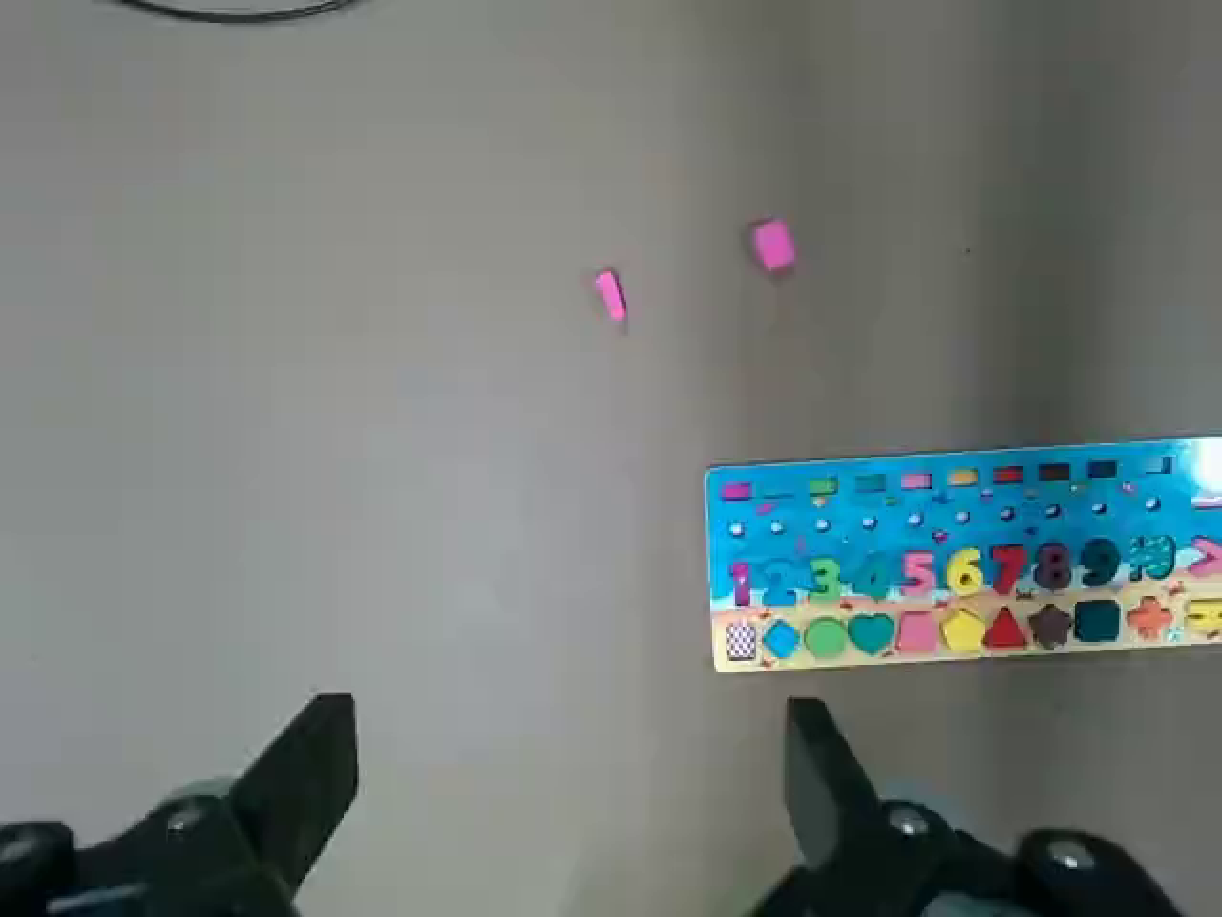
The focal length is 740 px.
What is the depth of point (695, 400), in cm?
60.1
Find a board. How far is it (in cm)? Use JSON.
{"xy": [1058, 549], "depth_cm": 61.4}
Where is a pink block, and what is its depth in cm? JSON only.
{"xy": [774, 243], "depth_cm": 56.9}
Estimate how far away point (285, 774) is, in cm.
11.3
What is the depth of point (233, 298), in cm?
59.3
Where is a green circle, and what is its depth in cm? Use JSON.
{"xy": [825, 635], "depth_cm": 62.8}
